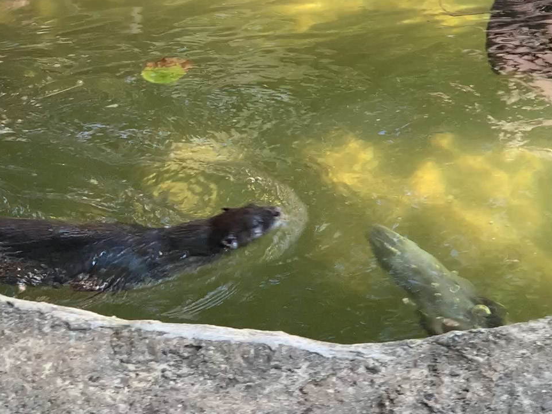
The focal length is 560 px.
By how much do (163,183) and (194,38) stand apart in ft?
6.46

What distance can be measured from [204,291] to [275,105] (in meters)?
1.82

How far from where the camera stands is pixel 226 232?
325 centimetres

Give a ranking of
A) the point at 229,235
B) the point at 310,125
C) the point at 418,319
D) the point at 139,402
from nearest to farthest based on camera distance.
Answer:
the point at 139,402 → the point at 418,319 → the point at 229,235 → the point at 310,125

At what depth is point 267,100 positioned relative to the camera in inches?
169

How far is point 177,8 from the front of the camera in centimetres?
566

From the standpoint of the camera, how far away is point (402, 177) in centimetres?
357

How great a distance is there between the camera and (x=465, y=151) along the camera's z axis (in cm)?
373

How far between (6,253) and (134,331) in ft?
4.30

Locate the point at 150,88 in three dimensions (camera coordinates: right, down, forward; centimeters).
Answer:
(-100, -94, 448)

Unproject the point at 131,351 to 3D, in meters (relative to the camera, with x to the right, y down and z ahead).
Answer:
(-0.48, 0.48, 1.87)

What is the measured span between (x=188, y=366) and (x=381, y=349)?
0.64 meters

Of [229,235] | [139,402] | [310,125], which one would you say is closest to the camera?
[139,402]

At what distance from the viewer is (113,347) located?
6.15 feet

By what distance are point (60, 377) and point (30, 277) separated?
1.26 metres

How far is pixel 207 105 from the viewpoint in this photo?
4299 millimetres

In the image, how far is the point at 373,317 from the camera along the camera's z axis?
2.71 metres

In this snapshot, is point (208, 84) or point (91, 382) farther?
point (208, 84)

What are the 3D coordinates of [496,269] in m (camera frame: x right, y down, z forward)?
(1.15, 0.33, 2.95)

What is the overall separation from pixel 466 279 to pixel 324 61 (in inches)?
98.9

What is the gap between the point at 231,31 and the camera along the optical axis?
17.1ft

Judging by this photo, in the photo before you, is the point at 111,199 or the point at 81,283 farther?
the point at 111,199
